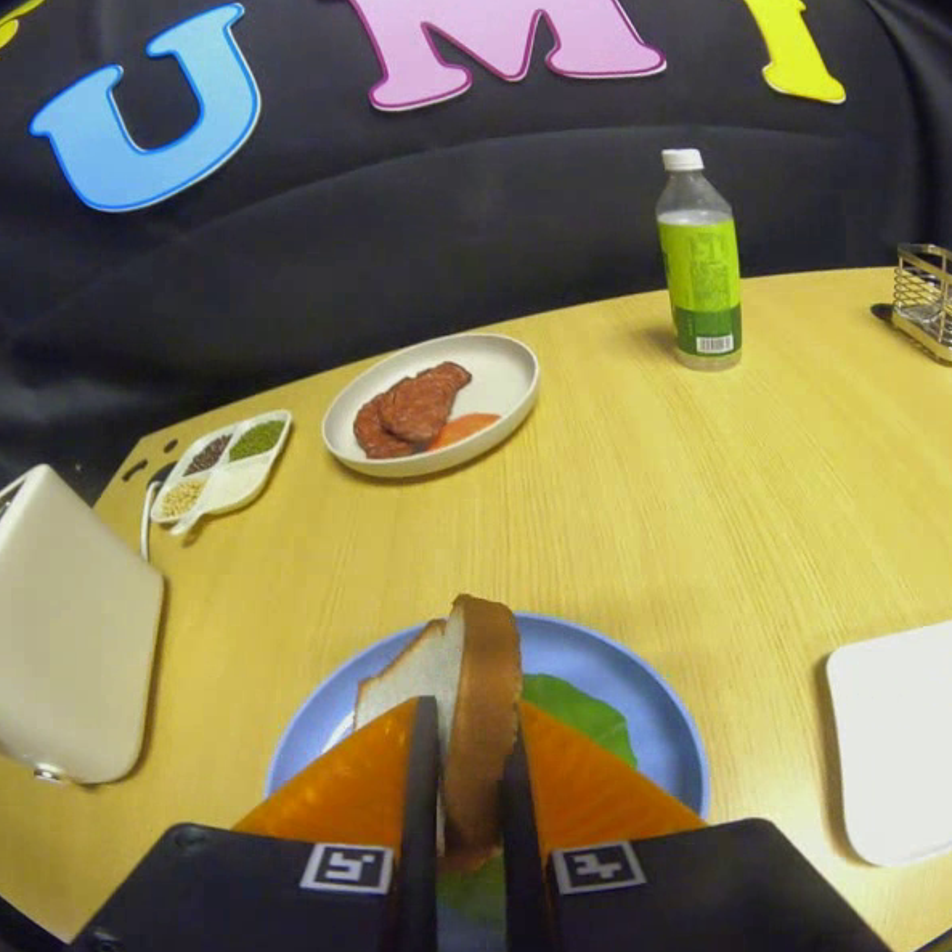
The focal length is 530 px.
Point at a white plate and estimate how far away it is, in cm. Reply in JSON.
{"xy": [500, 394], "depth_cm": 45.8}
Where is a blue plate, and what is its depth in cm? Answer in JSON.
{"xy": [564, 650], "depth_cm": 24.9}
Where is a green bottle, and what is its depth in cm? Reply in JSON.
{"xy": [699, 238], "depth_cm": 31.2}
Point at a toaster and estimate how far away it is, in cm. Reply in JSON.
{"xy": [36, 626], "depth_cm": 22.2}
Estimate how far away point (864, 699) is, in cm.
18.4
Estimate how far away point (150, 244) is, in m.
0.495
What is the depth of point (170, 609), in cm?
37.3
